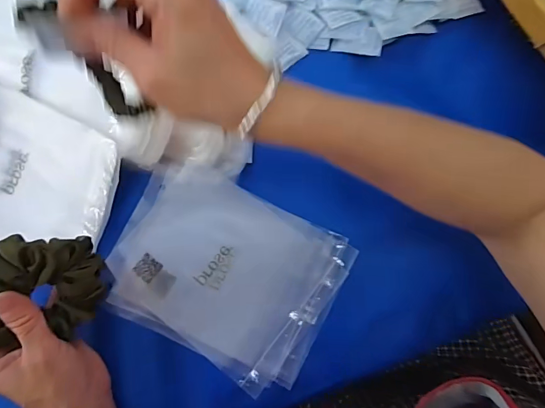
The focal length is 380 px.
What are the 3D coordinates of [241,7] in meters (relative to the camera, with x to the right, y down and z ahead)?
(-0.031, -0.194, 0.373)

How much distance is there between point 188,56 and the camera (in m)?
0.19

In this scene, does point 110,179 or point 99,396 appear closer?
point 99,396

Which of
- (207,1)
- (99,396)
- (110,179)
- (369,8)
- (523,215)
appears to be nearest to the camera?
(207,1)

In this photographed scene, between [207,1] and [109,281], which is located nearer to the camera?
[207,1]

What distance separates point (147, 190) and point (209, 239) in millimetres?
74

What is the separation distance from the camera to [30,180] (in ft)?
1.18

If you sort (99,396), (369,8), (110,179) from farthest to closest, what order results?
1. (369,8)
2. (110,179)
3. (99,396)

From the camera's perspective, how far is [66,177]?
34.6cm

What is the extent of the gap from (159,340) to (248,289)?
0.295 feet

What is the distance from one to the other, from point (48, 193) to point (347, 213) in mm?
277

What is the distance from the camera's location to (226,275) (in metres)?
0.36

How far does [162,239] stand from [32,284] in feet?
0.35

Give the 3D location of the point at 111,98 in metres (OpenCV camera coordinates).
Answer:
(-0.096, -0.063, 0.230)

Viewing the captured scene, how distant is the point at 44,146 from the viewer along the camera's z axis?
0.35 meters

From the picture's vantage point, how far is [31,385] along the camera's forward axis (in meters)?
0.27

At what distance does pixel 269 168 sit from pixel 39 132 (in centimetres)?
20.9

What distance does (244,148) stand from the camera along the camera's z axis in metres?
0.36

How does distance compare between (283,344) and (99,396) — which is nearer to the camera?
(99,396)

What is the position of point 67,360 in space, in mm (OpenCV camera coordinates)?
(-144, 110, 277)

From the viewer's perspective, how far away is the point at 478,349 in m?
0.46

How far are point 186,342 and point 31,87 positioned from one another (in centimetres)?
26.8

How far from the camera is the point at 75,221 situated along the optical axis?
352 millimetres
